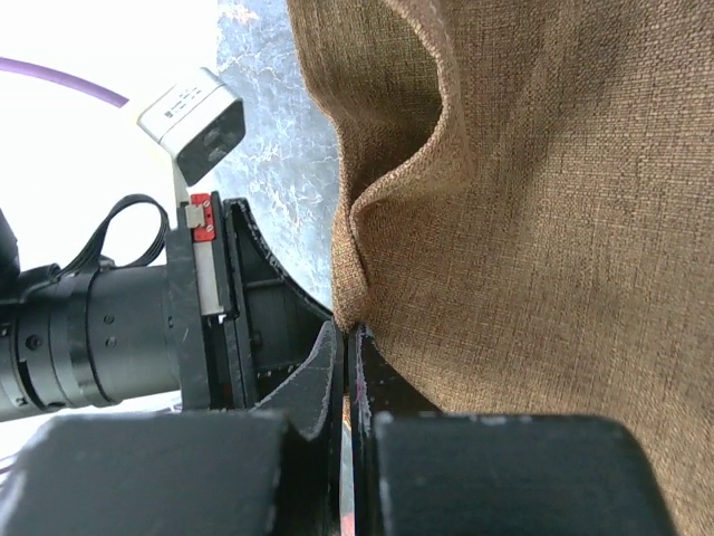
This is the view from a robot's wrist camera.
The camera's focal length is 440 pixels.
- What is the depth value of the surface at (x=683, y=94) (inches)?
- Approx. 4.1 inches.
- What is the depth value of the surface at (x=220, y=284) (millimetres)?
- Approx. 171 millimetres.
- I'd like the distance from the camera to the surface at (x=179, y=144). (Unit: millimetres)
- Approx. 182 millimetres.
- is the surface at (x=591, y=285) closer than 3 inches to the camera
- No.
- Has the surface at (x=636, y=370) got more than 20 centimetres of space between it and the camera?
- No.
